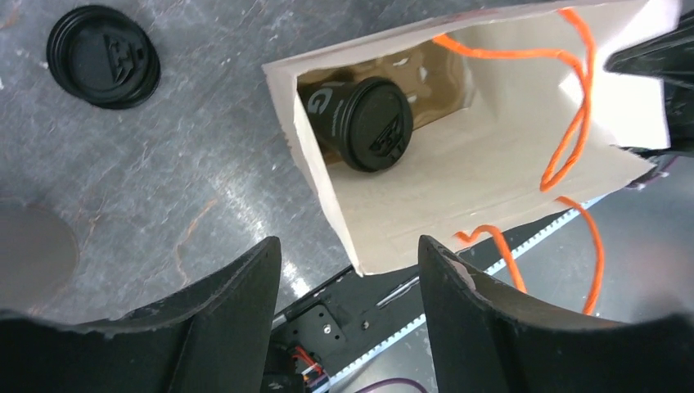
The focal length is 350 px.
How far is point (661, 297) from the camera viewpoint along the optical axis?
0.590 meters

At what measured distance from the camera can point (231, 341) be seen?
8.6cm

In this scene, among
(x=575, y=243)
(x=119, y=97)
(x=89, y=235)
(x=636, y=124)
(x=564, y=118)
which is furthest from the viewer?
(x=575, y=243)

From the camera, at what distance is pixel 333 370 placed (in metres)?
0.484

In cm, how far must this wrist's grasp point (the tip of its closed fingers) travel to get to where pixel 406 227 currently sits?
10.3

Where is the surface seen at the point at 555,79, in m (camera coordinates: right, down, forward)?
(0.161, -0.094, 0.280)

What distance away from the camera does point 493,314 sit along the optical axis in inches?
2.77

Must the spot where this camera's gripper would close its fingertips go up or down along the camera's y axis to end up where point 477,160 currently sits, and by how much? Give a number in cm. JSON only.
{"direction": "up", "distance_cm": 5.1}

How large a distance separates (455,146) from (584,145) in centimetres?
11.5

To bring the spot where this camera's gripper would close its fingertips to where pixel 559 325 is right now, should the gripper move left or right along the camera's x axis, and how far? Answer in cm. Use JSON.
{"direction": "right", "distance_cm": 3.6}

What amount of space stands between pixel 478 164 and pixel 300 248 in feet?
0.814

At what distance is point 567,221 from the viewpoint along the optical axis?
52.8cm

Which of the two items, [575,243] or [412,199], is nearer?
[412,199]

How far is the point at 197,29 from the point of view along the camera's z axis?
0.392 metres

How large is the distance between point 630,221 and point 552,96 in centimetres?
40.1

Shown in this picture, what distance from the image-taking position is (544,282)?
1.760ft

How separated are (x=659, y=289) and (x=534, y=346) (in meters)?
0.732

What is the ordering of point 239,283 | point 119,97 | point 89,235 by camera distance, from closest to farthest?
point 239,283
point 119,97
point 89,235

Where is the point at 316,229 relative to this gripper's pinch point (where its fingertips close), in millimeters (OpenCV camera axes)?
(-45, 22, 305)

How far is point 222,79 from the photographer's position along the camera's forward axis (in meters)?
0.405

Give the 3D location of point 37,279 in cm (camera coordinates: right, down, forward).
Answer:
(-30.5, 7.9, 33.9)

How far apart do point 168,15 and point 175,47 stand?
0.033 metres

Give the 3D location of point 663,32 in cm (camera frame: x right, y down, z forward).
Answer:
(18.2, -9.7, 20.6)

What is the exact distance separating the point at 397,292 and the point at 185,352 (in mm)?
445

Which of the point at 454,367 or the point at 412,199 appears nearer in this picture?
the point at 454,367

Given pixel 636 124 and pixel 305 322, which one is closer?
pixel 636 124

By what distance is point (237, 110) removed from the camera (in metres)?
0.414
